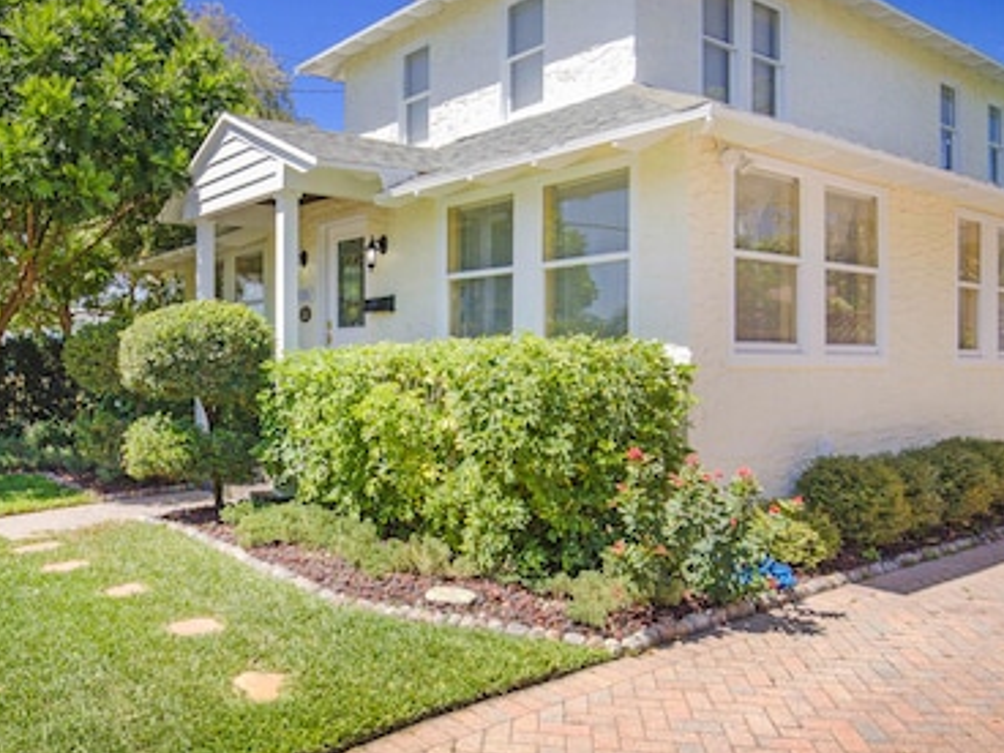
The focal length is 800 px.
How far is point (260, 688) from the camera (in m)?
3.951
